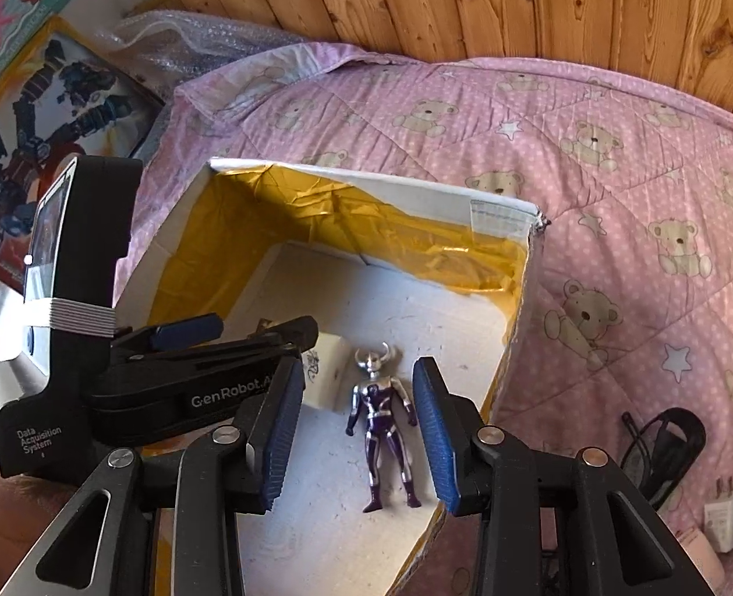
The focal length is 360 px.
The spot at (581, 370) or the spot at (147, 168): which one is nearer the camera? -> The spot at (581, 370).
Camera distance of the spot at (459, 130)? -> 32.6 centimeters.
What distance separates the spot at (444, 486) from the spot at (218, 33)? -> 59.9 centimeters.
From where this photo was taken, how far away is the spot at (218, 33)? -> 40.0 centimeters.
